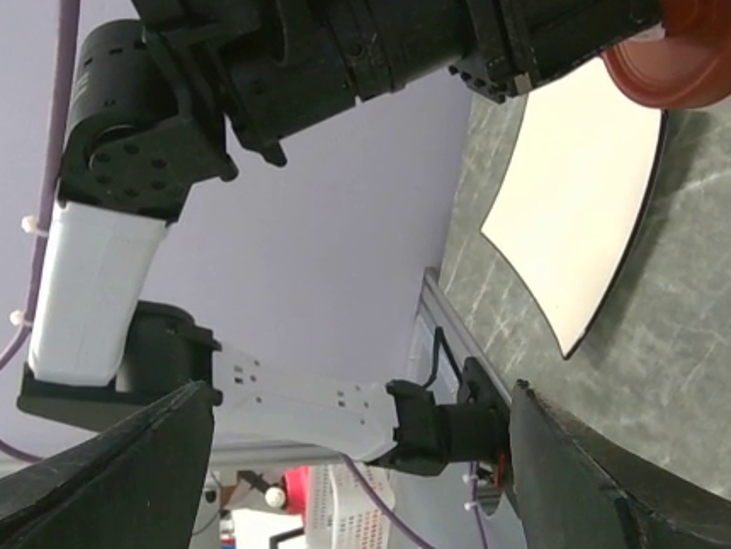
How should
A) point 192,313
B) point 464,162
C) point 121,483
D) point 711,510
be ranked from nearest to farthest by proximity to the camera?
point 711,510 → point 121,483 → point 464,162 → point 192,313

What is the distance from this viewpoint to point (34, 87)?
72.1cm

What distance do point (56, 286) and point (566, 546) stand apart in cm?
34.8

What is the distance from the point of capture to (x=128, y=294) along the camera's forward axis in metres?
0.392

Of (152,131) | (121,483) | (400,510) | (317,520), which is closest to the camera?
(121,483)

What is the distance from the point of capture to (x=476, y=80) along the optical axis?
1.051 feet

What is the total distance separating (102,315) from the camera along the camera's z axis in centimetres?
40.3

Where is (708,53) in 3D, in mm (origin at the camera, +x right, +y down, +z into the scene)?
(161, -104, 314)

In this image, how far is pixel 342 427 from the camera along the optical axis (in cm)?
59.4

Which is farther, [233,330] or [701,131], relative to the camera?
[233,330]

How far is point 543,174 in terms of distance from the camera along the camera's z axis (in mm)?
608

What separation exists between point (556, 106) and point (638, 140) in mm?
132

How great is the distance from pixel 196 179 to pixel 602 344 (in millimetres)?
364

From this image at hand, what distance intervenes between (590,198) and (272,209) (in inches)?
17.11

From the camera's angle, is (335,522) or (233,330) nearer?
(233,330)

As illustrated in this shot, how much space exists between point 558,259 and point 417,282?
38.3 cm

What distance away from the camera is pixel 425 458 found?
64.5 cm

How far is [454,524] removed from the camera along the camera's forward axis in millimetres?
817

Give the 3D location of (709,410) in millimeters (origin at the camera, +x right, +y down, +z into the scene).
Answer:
(221, 87, 417)

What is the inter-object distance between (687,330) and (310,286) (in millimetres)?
554

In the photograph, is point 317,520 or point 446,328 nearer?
point 446,328

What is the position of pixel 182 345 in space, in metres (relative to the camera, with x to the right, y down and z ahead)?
(-0.139, 0.055, 0.508)

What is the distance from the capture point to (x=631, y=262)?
1.647 ft
